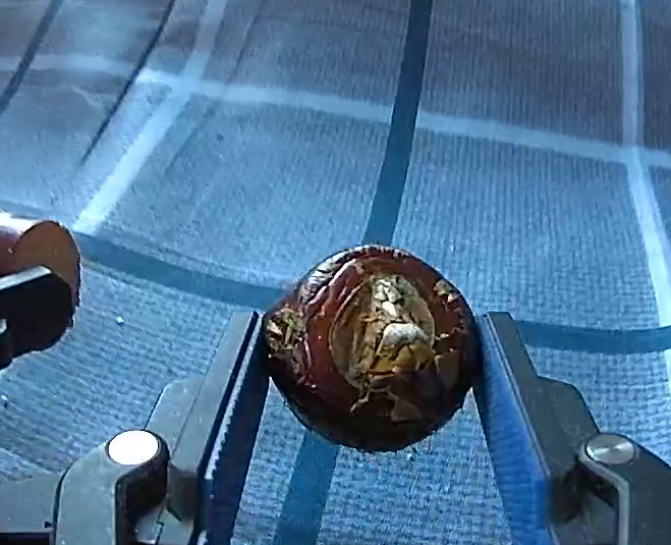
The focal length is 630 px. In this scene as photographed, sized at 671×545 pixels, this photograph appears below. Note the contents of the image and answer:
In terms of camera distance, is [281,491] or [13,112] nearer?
[281,491]

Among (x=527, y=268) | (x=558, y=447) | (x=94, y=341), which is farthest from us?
(x=527, y=268)

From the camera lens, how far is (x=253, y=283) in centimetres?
20.9

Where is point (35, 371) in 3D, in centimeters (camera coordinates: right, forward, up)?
(-9.3, 17.8, -3.4)

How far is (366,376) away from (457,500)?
0.07 metres

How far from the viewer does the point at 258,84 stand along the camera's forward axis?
0.28 metres

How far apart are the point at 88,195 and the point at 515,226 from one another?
165 mm

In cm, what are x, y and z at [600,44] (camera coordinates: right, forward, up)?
(12.5, 26.1, 10.4)

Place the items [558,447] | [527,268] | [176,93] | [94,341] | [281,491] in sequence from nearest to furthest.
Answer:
[558,447] < [281,491] < [94,341] < [527,268] < [176,93]

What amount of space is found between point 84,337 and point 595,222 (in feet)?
0.61

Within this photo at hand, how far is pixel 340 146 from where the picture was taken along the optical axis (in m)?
0.26

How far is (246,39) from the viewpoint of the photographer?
28.6cm

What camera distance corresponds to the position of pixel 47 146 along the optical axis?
0.862ft

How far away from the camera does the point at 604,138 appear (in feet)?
0.83

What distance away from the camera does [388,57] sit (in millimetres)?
275

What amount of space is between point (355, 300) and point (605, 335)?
0.368 feet

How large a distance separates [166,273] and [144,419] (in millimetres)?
57

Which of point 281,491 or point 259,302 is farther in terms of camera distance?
point 259,302

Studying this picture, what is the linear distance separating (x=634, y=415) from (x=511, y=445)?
0.10m

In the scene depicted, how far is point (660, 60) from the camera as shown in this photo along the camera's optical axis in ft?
0.83

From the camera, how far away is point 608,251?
213 millimetres

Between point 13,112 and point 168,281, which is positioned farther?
point 13,112

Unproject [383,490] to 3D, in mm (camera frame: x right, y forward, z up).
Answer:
(12, 158, -58)
